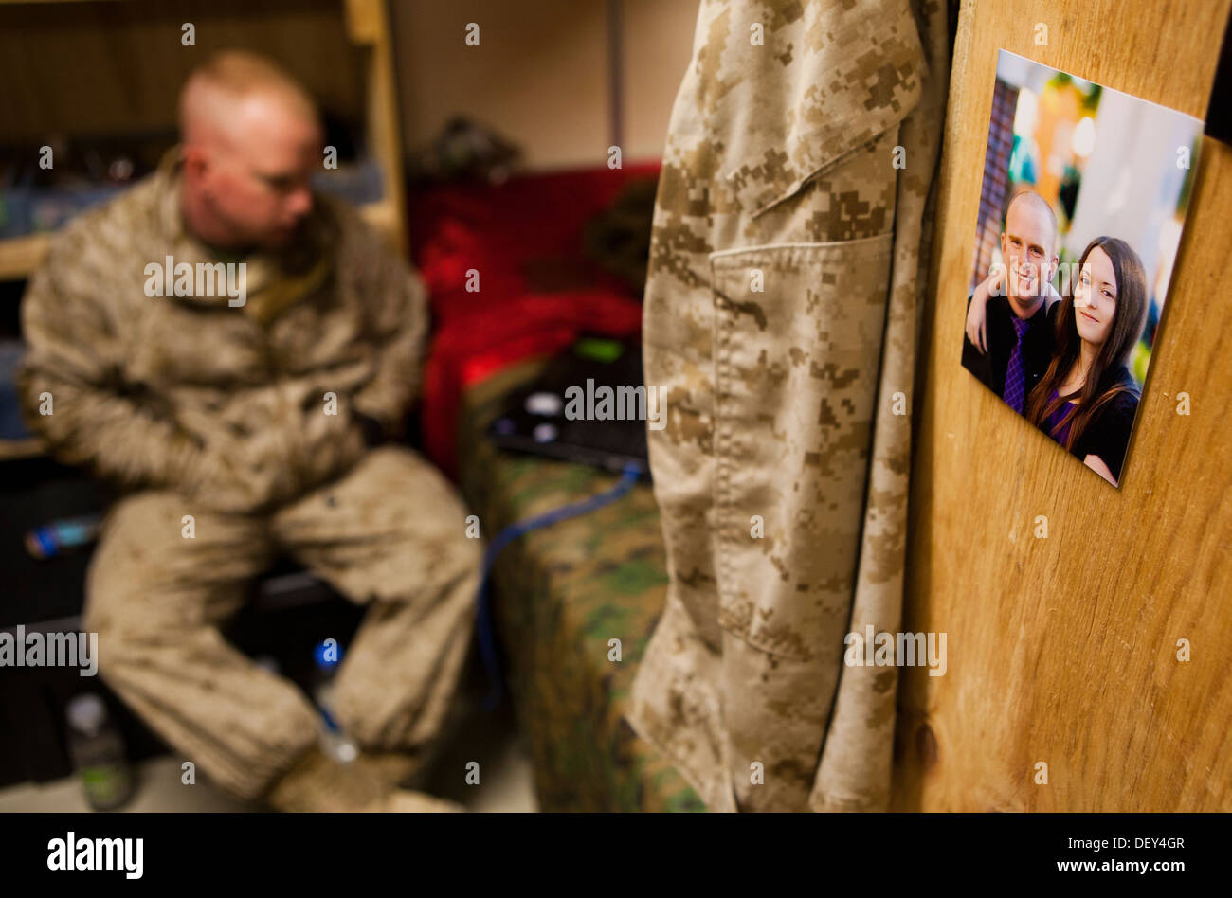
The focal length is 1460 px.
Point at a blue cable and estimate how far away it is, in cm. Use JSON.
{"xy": [505, 541], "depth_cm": 230.0}
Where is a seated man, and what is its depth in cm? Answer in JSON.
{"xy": [255, 446], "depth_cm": 233.9}
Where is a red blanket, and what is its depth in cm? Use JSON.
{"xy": [510, 281], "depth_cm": 279.3}
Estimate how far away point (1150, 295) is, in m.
1.23
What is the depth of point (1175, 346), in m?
1.22
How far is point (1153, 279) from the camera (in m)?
1.23
